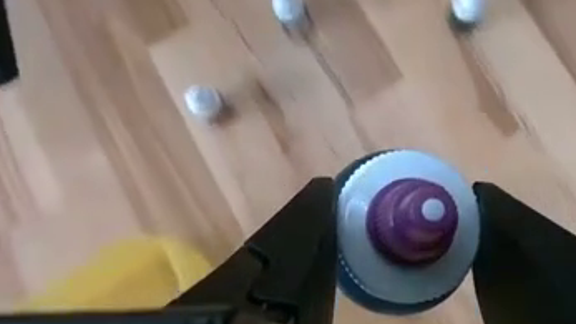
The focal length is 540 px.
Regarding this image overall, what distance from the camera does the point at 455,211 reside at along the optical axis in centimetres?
8.3

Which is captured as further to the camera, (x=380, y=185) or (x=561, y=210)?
(x=561, y=210)

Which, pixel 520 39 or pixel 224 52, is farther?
pixel 224 52

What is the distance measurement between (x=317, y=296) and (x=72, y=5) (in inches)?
13.70

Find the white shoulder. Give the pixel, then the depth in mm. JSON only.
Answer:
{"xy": [364, 266], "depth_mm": 92}

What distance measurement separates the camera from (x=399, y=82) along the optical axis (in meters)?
0.325

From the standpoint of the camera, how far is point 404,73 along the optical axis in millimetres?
325

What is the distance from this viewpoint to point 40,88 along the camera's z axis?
1.211 feet

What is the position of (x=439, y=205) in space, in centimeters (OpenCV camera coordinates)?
(2.3, 0.7, 8.1)

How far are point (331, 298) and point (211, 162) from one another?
256 mm

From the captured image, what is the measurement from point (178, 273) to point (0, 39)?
158 mm

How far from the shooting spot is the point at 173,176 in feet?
1.137

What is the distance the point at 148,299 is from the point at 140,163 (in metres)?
0.082

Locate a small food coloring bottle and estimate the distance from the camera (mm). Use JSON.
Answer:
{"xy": [405, 228], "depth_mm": 83}

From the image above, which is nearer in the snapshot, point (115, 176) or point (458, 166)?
point (458, 166)

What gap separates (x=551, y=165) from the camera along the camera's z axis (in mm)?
302

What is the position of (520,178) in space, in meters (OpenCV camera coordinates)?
(0.138, 0.010, 0.305)

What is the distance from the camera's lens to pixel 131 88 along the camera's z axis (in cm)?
35.7

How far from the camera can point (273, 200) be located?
1.094ft
